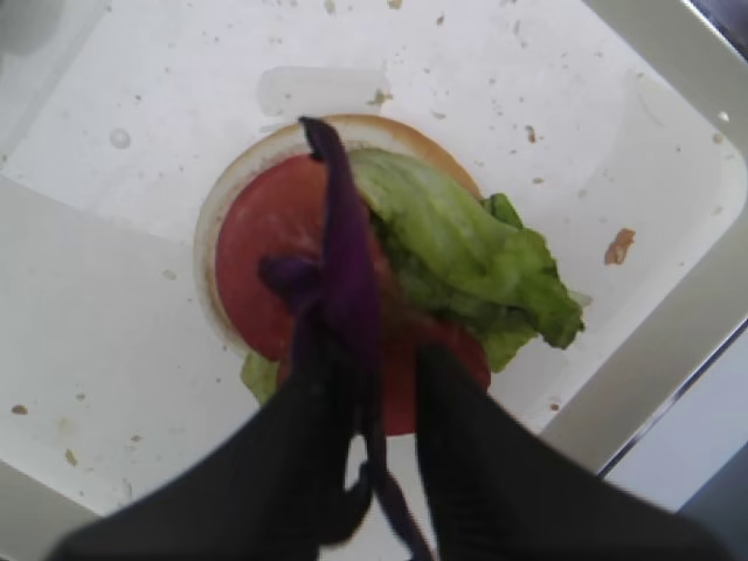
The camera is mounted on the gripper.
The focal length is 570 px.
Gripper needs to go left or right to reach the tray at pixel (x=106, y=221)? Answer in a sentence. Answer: To bring the tool in line with the tray at pixel (x=106, y=221), nudge it left.
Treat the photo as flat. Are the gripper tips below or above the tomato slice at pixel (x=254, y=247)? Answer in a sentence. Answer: In the photo, the gripper tips are below the tomato slice at pixel (x=254, y=247).
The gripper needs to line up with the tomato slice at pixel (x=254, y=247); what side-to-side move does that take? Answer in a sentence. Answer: To line the gripper up with the tomato slice at pixel (x=254, y=247), it needs to move 3.3 cm left.
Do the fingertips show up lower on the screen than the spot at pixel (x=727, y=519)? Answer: No.
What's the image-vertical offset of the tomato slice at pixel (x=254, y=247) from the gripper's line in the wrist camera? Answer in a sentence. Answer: Aligning the fingers with the tomato slice at pixel (x=254, y=247), as seen in the wrist camera, takes a vertical move of 1.7 cm up.
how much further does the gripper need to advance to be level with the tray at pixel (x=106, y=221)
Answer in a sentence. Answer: Moving straight along its axis, the tool tip reaches the level of the tray at pixel (x=106, y=221) after 6.6 cm.
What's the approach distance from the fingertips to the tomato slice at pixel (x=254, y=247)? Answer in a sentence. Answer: The forward offset of the tomato slice at pixel (x=254, y=247) from the gripper's fingertips along the approach axis is 3.9 cm.
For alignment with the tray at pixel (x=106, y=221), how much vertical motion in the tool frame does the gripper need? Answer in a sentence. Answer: The up/down move of the end effector in its own frame that lines it up with the tray at pixel (x=106, y=221) is 1.5 cm up.
